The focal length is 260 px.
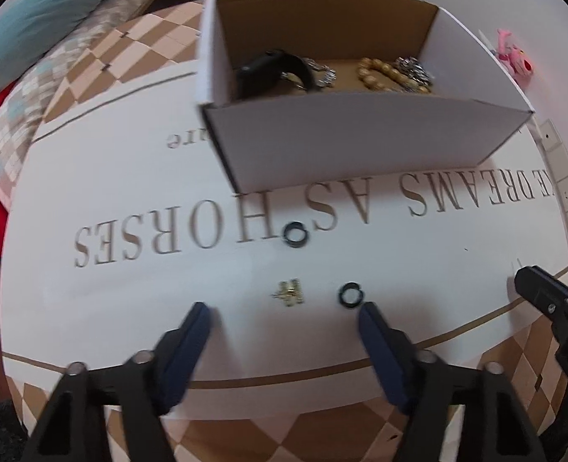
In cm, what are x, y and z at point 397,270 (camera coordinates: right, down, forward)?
(6.3, 2.2, 13.0)

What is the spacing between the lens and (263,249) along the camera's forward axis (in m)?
0.134

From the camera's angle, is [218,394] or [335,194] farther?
[335,194]

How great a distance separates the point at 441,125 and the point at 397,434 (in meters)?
0.170

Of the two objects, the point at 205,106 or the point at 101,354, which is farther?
the point at 101,354

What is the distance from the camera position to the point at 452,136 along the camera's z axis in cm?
10.9

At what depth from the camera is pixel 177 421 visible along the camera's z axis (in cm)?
10.6

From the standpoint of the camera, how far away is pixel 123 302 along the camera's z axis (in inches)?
4.96

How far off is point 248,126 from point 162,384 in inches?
3.64

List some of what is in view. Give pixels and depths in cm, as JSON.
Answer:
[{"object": "gold earring", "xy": [290, 288], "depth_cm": 12.9}]

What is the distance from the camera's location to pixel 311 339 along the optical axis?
0.398 ft

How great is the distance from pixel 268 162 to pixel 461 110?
0.097 metres

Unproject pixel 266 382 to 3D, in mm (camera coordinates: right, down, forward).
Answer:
(-9, 78, 115)

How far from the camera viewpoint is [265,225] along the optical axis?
13.8 centimetres

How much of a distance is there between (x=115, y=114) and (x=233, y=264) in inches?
6.79

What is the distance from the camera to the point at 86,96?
18.2 centimetres

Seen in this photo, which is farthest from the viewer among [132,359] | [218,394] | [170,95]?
[170,95]

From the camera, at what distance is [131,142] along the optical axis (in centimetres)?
15.8
